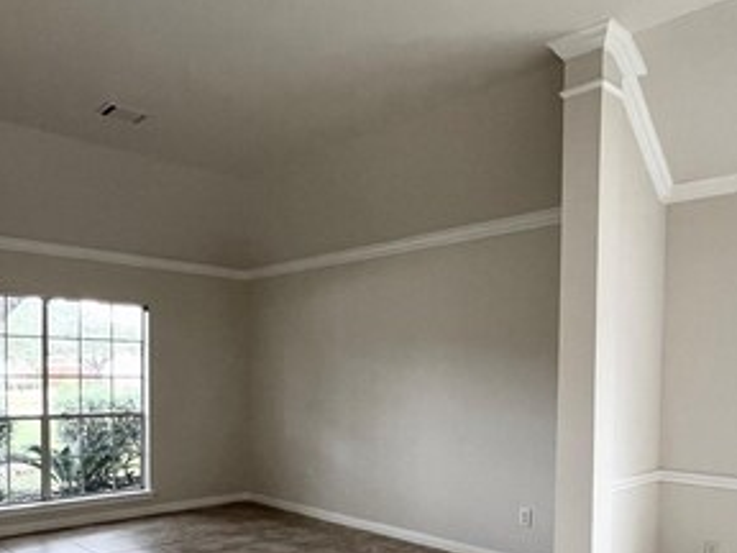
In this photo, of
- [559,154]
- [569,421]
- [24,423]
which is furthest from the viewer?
[24,423]

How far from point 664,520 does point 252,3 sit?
3715 mm

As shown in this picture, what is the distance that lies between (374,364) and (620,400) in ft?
8.84

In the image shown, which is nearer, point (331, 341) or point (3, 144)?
point (3, 144)

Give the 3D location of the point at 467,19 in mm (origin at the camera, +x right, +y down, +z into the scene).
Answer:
(494, -1199, 3446)

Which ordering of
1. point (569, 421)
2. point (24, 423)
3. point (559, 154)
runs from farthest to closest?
1. point (24, 423)
2. point (559, 154)
3. point (569, 421)

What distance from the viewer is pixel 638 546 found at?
3593 mm

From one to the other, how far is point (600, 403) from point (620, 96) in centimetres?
164

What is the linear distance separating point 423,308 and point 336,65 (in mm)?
2227

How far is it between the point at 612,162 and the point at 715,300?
111 cm

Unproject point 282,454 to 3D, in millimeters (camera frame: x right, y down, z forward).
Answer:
(-901, 1942, 6644)

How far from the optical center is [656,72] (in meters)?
3.68

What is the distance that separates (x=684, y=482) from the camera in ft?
12.3

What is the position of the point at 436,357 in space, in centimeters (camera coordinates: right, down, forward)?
(58, 72, 535)

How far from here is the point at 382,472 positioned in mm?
5591

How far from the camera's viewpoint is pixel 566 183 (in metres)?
3.56

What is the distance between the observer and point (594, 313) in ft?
10.9

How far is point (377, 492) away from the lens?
5592 millimetres

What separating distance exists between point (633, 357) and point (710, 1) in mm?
1770

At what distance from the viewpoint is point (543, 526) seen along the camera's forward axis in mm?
4400

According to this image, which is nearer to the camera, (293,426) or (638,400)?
(638,400)

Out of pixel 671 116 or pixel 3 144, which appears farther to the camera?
pixel 3 144

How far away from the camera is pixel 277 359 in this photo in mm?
6862
